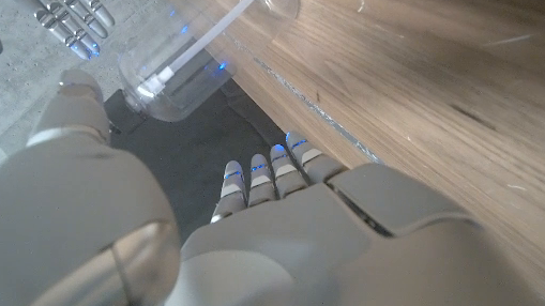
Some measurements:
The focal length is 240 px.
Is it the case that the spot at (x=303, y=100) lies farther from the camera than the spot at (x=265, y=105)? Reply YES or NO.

NO.

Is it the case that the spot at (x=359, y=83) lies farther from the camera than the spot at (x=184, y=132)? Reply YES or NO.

NO.

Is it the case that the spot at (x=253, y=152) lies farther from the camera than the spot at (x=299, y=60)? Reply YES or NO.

YES.

